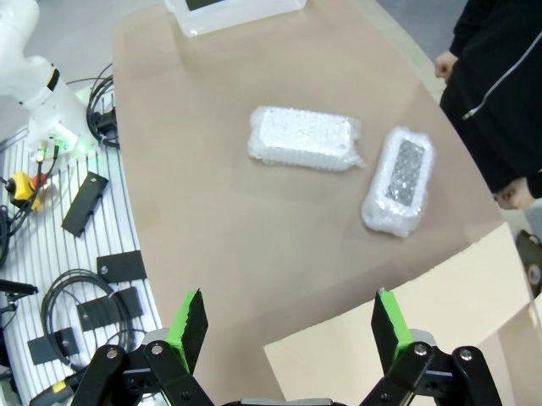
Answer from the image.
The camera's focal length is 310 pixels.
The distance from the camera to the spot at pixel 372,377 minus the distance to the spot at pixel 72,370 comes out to -211 mm.
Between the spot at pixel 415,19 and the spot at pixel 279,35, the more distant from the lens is the spot at pixel 415,19.
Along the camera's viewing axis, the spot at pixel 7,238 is 547 mm out.
